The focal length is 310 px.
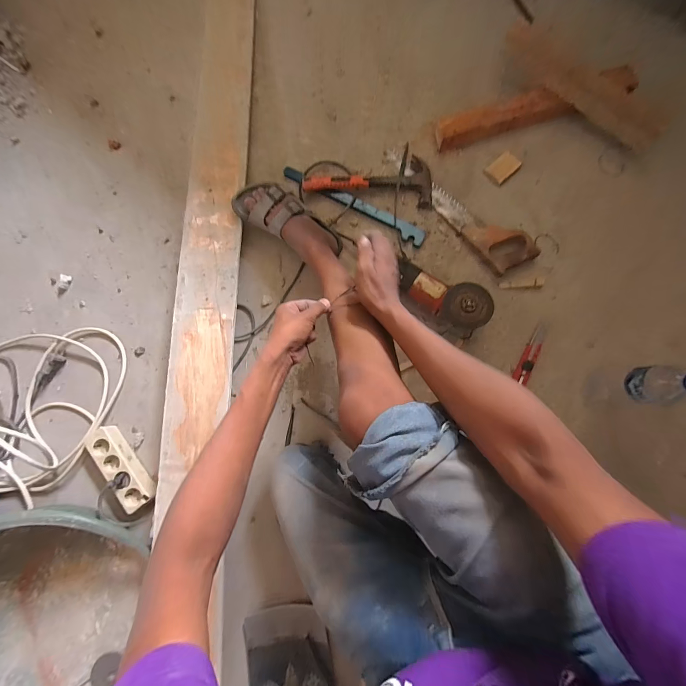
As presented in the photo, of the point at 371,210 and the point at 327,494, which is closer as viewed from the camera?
the point at 327,494

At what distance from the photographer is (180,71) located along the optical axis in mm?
852

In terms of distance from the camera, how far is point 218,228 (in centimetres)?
73.4

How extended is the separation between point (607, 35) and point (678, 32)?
0.144 metres

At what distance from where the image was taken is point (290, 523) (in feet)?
1.688

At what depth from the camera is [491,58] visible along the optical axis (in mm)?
789

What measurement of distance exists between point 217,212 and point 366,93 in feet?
1.647

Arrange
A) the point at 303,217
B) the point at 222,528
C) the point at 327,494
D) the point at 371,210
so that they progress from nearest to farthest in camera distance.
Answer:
the point at 222,528 → the point at 327,494 → the point at 303,217 → the point at 371,210

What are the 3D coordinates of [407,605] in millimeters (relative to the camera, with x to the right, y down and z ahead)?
(80, 329, 387)

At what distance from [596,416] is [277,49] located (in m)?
1.212

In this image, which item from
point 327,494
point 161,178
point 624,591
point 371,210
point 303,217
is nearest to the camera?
point 624,591

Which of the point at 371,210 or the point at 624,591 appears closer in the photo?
the point at 624,591

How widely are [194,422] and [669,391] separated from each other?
0.864 meters

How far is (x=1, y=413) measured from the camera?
0.749 metres

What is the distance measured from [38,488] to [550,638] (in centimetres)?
99.7

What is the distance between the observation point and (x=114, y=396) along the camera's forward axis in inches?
29.23

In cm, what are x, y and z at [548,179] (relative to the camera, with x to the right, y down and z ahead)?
(49.0, -38.9, 73.7)

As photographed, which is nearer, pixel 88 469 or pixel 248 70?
pixel 88 469

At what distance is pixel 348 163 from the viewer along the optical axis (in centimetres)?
79.9

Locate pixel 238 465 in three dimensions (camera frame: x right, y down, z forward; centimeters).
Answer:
(-12.1, 14.2, 35.9)

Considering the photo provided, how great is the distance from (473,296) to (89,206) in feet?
3.274

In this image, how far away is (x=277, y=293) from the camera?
2.484 ft

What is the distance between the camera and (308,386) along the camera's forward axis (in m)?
0.719
